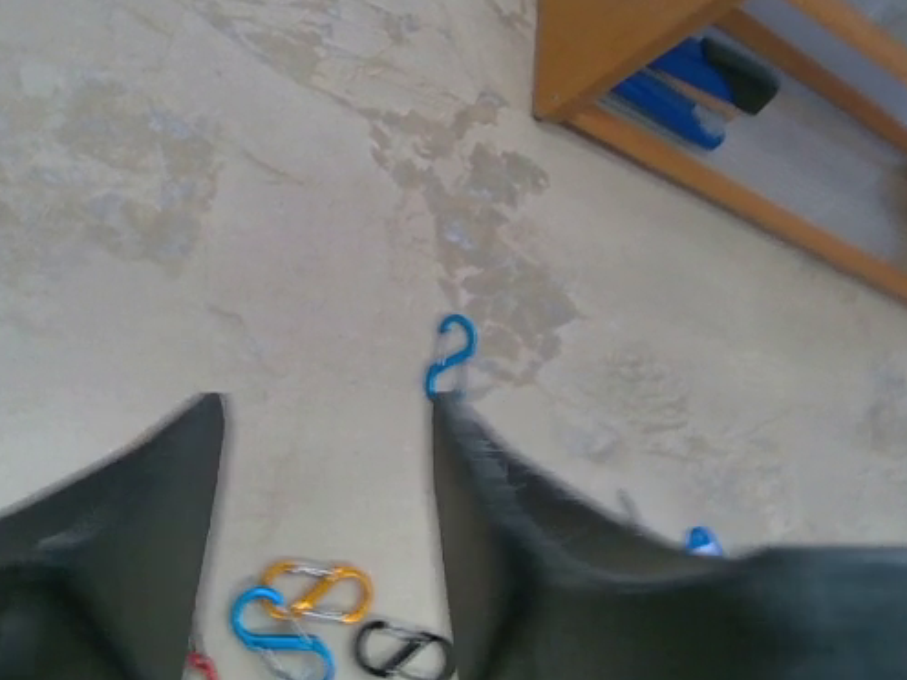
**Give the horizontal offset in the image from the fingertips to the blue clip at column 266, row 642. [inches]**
left by 1.3 inches

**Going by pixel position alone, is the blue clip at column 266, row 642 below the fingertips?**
yes

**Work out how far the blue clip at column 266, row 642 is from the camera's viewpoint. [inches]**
11.3 inches

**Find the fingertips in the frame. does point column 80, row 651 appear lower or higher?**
lower

